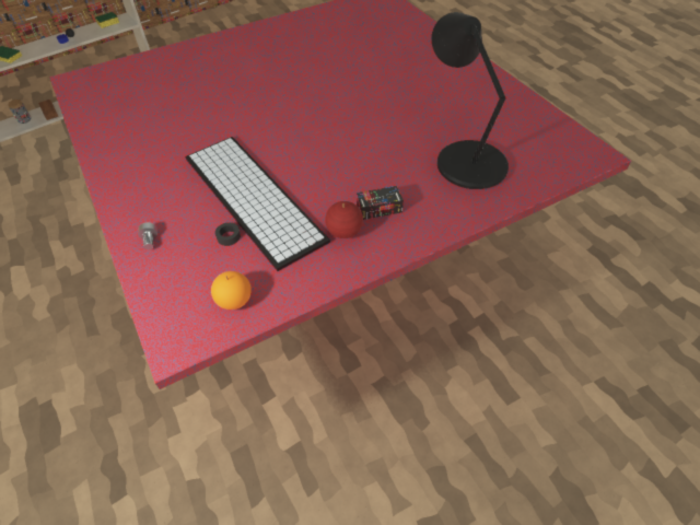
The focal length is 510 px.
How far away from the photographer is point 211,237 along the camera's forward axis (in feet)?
3.594

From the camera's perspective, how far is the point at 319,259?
41.45 inches

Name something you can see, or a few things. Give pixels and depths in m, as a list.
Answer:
- box [380,202]: 1.097 m
- keyboard [257,203]: 1.135 m
- bolt [148,234]: 1.067 m

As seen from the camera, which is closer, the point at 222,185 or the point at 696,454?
the point at 222,185

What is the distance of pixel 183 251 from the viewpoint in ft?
3.522

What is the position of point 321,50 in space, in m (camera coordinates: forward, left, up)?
(1.571, 0.089, 0.651)

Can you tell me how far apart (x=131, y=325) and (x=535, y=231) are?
159.2cm

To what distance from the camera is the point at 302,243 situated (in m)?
1.059

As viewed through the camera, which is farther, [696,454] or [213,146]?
[696,454]

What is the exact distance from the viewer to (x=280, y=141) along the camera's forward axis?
1.297m

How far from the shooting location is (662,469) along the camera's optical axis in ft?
4.877

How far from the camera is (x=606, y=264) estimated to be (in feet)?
6.443

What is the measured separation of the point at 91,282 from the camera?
6.384 feet

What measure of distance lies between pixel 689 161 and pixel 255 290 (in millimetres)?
2240

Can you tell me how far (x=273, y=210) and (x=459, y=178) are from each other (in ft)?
1.410

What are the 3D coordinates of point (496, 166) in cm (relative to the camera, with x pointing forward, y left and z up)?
(119.7, -34.2, 22.4)

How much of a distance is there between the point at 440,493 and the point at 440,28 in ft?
4.010

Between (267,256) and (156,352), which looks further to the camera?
(267,256)
